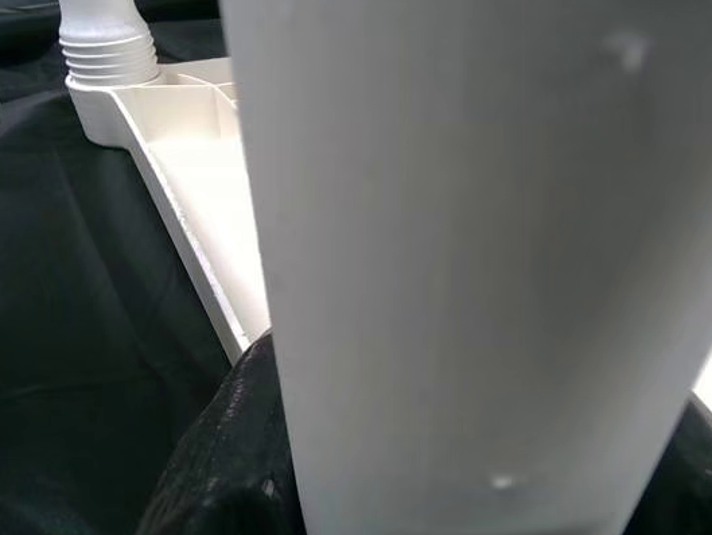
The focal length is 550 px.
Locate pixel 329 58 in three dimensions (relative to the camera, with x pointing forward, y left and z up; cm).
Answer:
(4.6, 0.2, 1.8)

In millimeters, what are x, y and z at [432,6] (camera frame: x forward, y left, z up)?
(42, -6, 20)

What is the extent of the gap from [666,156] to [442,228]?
20 millimetres

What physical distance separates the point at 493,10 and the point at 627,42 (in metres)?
0.011

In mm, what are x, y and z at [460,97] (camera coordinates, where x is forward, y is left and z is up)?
(44, -9, 14)

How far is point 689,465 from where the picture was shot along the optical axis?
0.060m

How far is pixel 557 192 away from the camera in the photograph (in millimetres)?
47

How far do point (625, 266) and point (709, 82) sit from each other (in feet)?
0.056

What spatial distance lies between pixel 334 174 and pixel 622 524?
0.051m

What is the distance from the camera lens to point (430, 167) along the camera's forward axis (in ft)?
0.155

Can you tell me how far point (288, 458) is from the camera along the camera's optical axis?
0.201 ft

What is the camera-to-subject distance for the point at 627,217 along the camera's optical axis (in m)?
0.048

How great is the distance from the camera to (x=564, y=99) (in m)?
0.043

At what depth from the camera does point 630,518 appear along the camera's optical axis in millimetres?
61

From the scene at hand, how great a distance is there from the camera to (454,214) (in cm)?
4.9

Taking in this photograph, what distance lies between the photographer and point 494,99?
44 millimetres

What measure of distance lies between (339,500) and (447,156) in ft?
0.128
